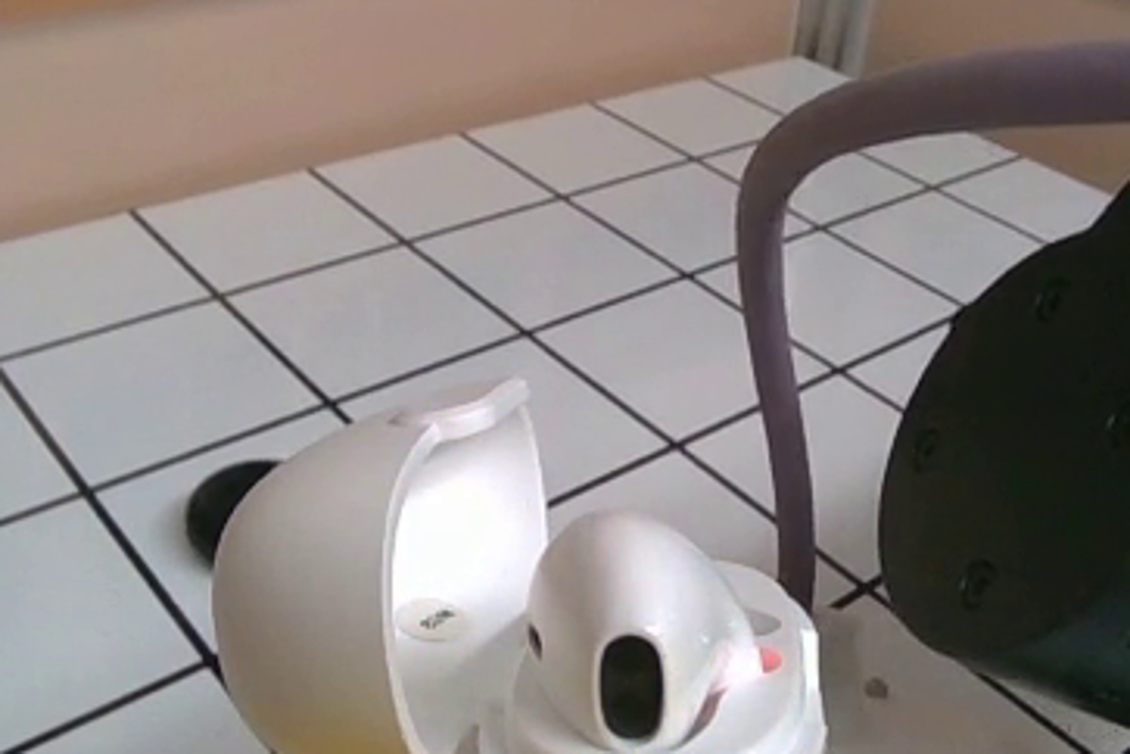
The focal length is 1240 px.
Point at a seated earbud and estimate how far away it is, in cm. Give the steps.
Pixel: (636, 621)
Edges: (547, 549), (703, 705)
Size in the image = √((703 - 547)² + (705 - 549)²) = 221 px
True size ≈ 1.3 cm
Depth = focal length × true size / size in the image = 1240 × 1.3 / 221 = 7.3 cm
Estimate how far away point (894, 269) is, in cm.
63.9
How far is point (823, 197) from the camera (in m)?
0.703
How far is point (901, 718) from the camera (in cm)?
39.1
